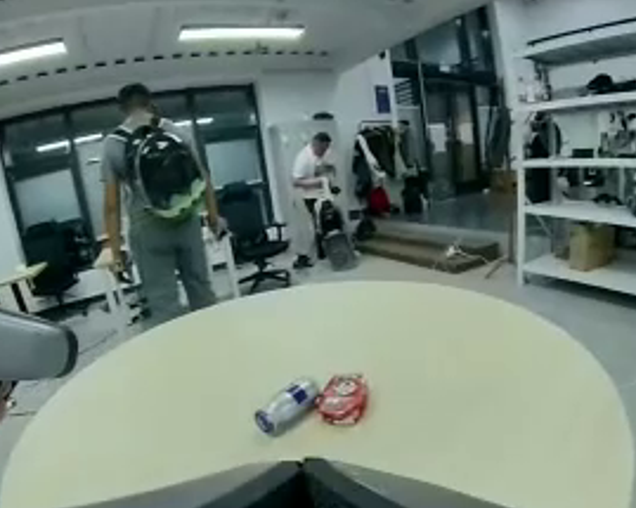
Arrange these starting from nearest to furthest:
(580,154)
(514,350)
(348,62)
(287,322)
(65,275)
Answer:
(514,350), (287,322), (580,154), (65,275), (348,62)

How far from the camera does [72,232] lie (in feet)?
13.650

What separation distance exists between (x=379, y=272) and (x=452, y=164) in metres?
4.177

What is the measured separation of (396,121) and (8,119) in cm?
573.6

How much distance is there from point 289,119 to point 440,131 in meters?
3.086

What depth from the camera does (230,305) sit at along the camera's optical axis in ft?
3.248

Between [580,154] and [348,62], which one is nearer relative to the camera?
[580,154]

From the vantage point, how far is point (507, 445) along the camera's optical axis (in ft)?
1.164

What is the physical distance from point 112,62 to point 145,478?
4928 millimetres

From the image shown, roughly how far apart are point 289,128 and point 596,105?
354.5cm

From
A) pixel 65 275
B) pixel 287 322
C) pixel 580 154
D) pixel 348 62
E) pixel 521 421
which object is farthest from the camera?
pixel 348 62

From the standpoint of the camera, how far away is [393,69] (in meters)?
6.042

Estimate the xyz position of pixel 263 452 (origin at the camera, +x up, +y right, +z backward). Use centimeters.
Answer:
(-24.7, -6.7, -40.4)

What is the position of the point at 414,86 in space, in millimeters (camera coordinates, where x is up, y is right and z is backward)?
(3083, 1761, -6287)

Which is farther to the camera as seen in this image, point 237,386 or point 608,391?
point 237,386

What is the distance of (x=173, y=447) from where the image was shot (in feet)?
1.397

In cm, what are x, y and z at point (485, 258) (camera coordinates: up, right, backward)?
(-2.4, 166.3, -341.1)

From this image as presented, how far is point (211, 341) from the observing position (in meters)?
0.768

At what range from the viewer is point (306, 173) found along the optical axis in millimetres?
4153

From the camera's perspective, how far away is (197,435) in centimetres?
44.9

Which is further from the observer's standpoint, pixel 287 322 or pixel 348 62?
pixel 348 62

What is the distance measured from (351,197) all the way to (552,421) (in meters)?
5.550

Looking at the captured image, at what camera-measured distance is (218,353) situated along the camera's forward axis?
705mm
